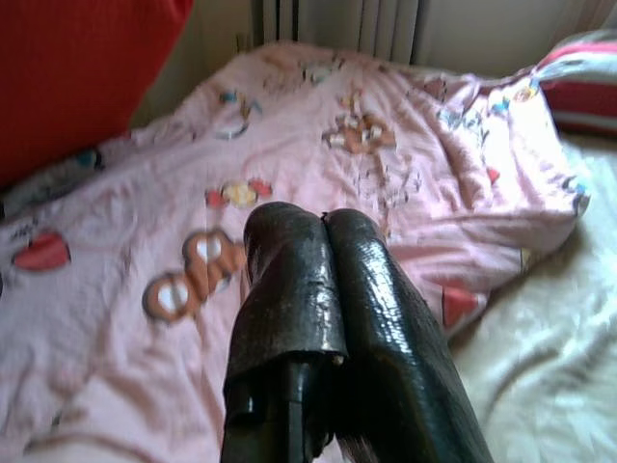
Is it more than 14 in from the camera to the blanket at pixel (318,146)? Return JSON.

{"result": true}

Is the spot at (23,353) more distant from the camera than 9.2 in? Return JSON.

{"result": true}

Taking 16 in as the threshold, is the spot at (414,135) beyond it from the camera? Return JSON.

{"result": true}

